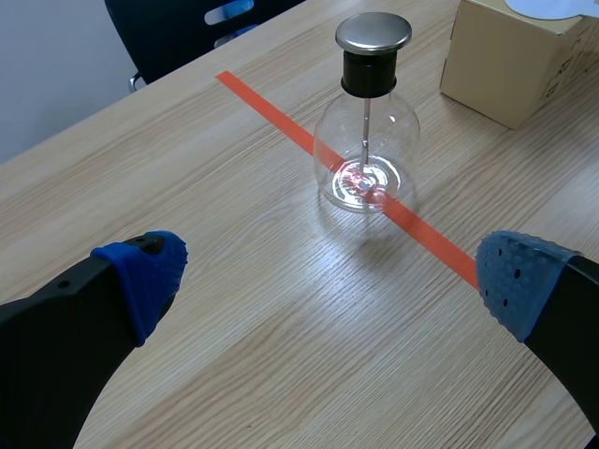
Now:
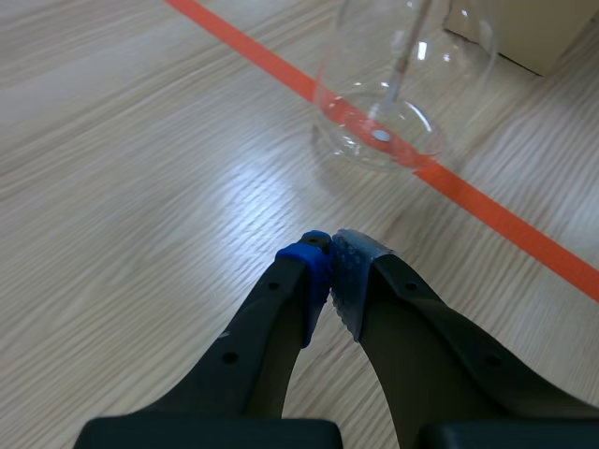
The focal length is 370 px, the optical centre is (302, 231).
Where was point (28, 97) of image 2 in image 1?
[158, 169]
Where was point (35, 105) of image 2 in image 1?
[161, 174]
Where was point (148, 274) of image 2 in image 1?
[210, 273]
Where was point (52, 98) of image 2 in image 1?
[170, 169]
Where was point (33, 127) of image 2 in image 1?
[160, 187]
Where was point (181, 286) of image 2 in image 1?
[226, 280]
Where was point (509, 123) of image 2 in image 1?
[471, 171]
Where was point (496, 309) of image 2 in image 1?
[419, 307]
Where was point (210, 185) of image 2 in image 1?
[249, 221]
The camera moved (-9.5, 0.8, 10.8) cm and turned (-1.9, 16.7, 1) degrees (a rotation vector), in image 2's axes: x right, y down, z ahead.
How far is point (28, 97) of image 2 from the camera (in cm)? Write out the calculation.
Match in image 1: (158, 169)
Lens distortion: small
Corrected for the turn = (158, 169) rotated by (1.9, -16.7, -1) degrees = (10, 148)
Shift in y = 148 − 97 = 51 px
Pixels from centre = 148 − 231 = -83 px
Depth = (focal length × move down − pixels from centre × move ahead) / shift = (370 × 0.8 − (-83) × 10.8) / 51 = (296 − (-896.4)) / 51 = 1192.4 / 51 = 23.4 cm
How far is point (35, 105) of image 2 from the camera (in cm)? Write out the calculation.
Match in image 1: (161, 174)
Lens distortion: small
Corrected for the turn = (161, 174) rotated by (1.9, -16.7, -1) degrees = (15, 154)
Shift in y = 154 − 105 = 49 px
Pixels from centre = 154 − 231 = -77 px
Depth = (focal length × move down − pixels from centre × move ahead) / shift = (370 × 0.8 − (-77) × 10.8) / 49 = (296 − (-831.6)) / 49 = 1127.6 / 49 = 23.0 cm
